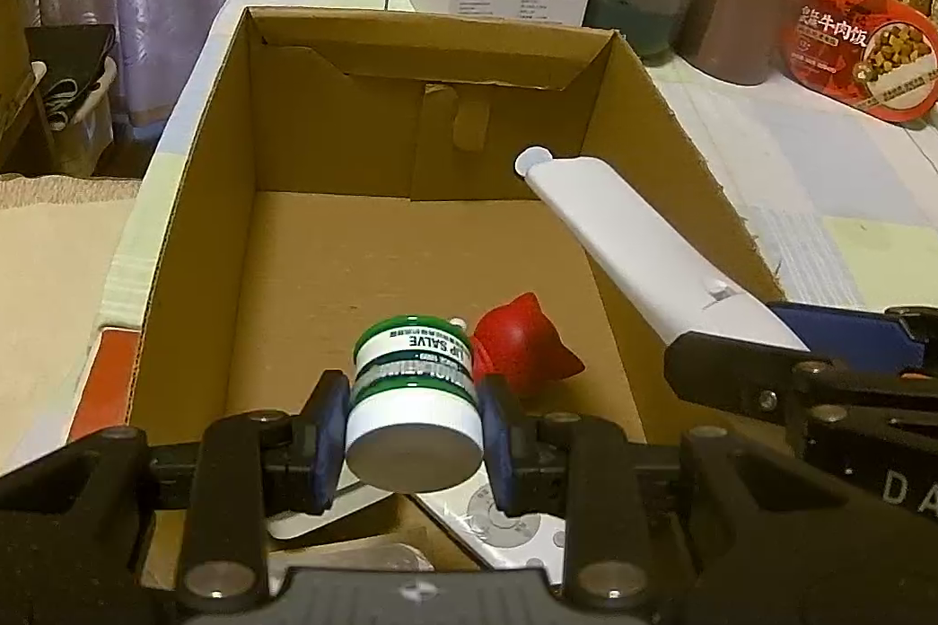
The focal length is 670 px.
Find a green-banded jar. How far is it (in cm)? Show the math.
Position in the image: (412, 408)
Endpoints: (349, 405), (477, 405)
Size in the image = 477 - 349 = 128 px
Real size ~ 2.7 cm
Distance = focal length * real size / size in the image = 670 * 2.7 / 128 = 14.1 cm
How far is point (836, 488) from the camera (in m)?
0.070
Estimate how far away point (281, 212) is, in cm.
41.1
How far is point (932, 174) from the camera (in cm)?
54.5
